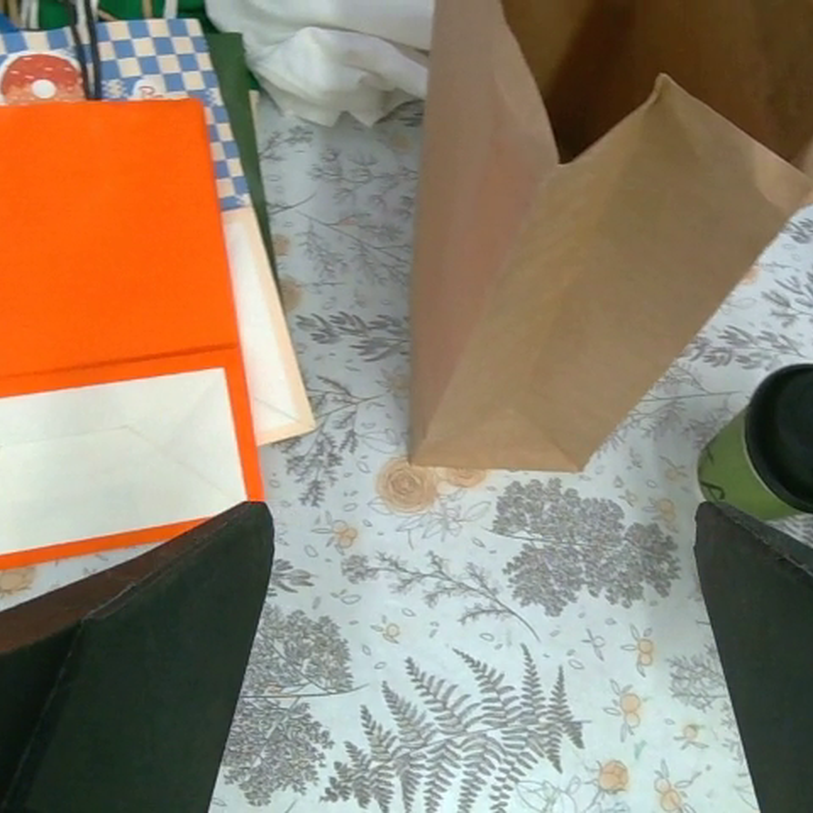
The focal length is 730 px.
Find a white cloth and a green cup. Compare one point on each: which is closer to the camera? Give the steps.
White cloth: at (337, 60), depth ≈ 52.4 cm
Green cup: at (796, 458), depth ≈ 39.7 cm
Compare the depths: 39.7 < 52.4
Closer: green cup
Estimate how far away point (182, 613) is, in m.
0.104
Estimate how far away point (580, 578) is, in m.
0.480
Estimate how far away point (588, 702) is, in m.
0.455
